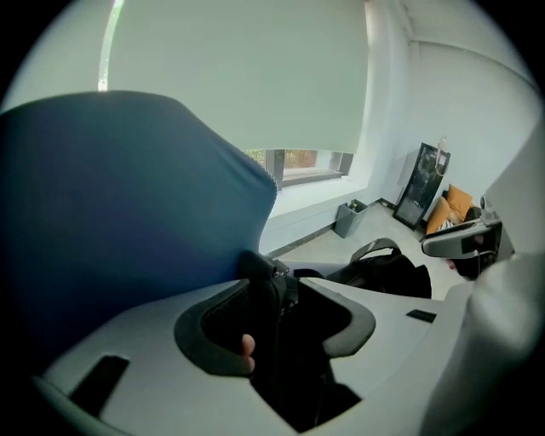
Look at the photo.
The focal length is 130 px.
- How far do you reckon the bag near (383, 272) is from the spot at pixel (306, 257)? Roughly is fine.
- Roughly 29 in
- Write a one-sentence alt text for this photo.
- A fisheye view from a gripper camera shows a blue chair back beside a window with a pale shade, with items on the floor along the far wall.
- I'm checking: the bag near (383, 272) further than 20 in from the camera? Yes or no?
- No
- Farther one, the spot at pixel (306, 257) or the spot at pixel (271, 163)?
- The spot at pixel (306, 257)
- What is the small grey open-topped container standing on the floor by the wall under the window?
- A trash bin
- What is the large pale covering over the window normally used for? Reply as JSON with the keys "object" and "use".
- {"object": "roller blind", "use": "blocking sunlight and giving privacy"}
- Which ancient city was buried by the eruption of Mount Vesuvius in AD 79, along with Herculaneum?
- Pompeii
